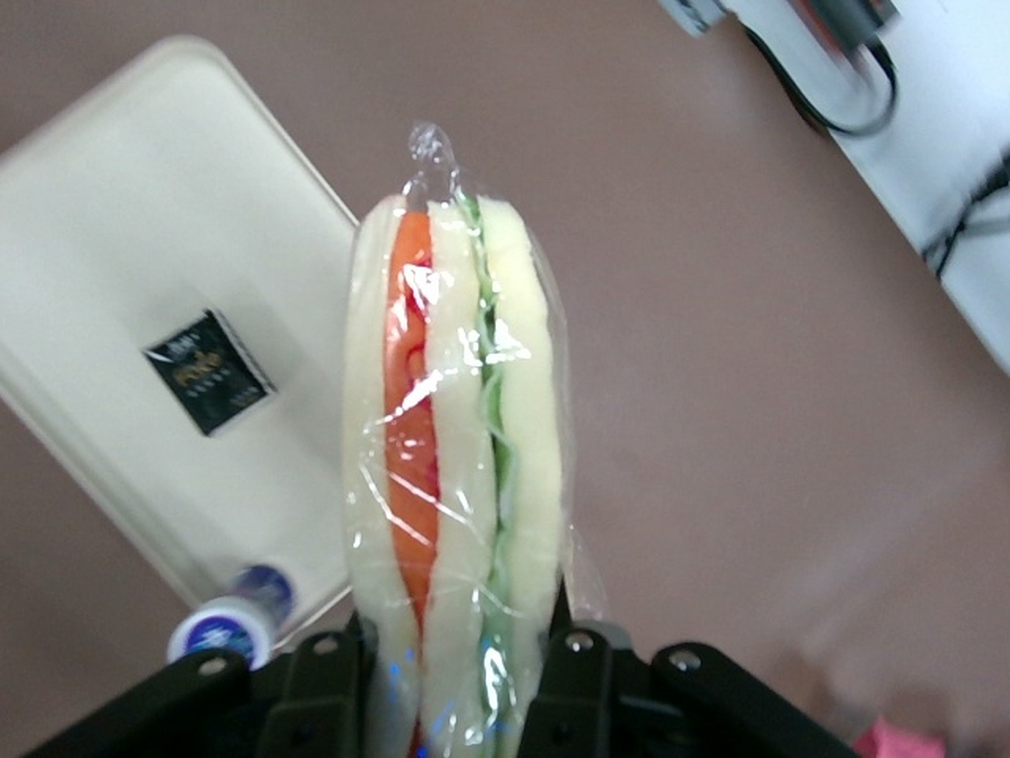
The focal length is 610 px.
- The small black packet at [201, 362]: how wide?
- About 5.4 cm
